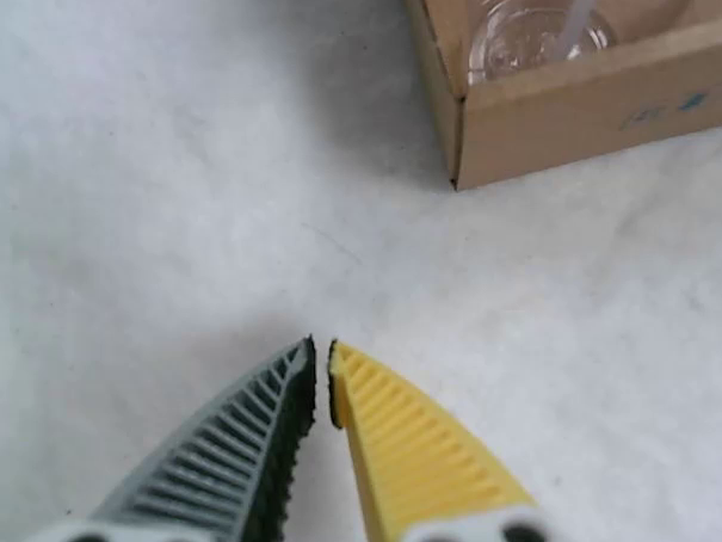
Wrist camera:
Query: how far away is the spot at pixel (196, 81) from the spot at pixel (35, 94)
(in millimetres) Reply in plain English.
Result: Taking depth into account, the spot at pixel (35, 94) and the spot at pixel (196, 81) are 52 mm apart.
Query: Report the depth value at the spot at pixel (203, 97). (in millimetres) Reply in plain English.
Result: The depth of the spot at pixel (203, 97) is 156 mm.
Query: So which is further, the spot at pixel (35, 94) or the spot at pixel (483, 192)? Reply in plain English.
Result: Between the spot at pixel (35, 94) and the spot at pixel (483, 192), the one lying at greater depth is the spot at pixel (35, 94).
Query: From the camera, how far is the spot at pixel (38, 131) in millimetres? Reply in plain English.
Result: The distance between the lens and the spot at pixel (38, 131) is 162 mm.
